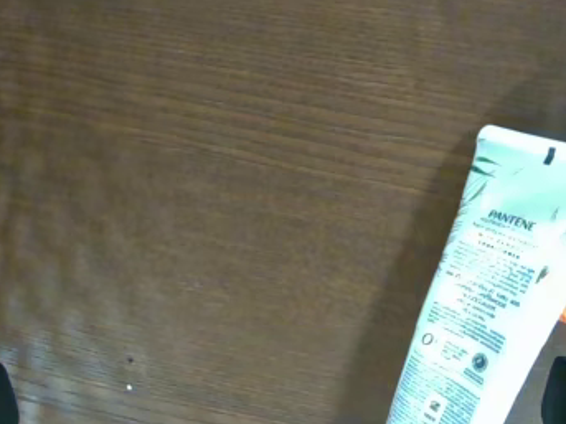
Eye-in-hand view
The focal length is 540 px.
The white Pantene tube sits 23.0 centimeters from the camera.
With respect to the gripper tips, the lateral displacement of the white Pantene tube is 11.7 centimeters to the right.
